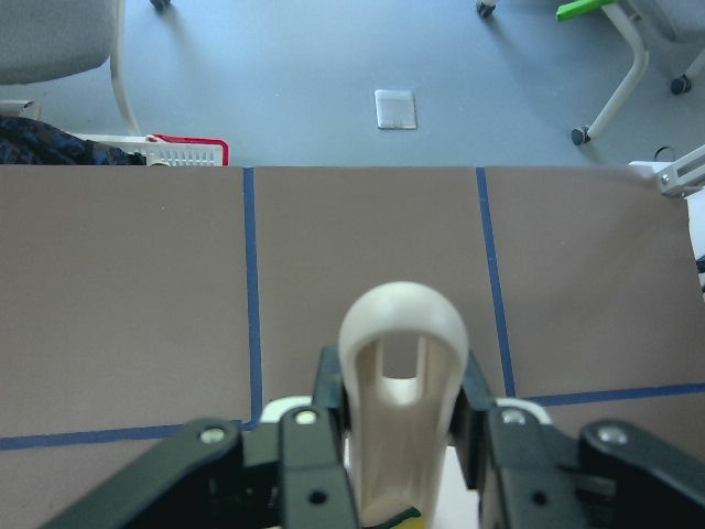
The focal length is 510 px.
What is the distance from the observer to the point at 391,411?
142 mm

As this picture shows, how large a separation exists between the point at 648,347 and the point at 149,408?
1.618ft

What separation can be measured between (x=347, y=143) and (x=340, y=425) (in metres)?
1.307

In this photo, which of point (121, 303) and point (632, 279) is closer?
point (121, 303)

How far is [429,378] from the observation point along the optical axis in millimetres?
136

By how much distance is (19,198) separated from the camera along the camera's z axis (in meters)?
0.472

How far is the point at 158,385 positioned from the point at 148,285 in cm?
9.0

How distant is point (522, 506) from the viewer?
79 millimetres

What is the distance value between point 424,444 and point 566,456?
4.9cm

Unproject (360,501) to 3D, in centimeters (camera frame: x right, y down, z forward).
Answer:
(0.1, 7.4, 15.8)

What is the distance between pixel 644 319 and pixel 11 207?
63.6cm

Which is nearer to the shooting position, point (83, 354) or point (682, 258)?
point (83, 354)

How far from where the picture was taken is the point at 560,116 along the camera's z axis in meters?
1.522

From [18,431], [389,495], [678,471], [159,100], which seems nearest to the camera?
[678,471]

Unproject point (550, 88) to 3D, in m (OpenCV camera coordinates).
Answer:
(0.589, -0.532, 1.553)

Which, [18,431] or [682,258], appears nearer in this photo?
[18,431]

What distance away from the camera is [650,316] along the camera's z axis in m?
0.539

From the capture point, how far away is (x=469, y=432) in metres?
0.118

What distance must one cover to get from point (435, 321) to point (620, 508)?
0.051 metres

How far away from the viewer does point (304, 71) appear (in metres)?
1.433

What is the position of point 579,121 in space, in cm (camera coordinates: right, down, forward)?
(66.9, -42.4, 152.8)

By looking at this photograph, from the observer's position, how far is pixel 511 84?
153.5 centimetres

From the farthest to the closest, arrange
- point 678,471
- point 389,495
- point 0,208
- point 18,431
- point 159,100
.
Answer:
point 159,100 > point 0,208 > point 18,431 > point 389,495 > point 678,471
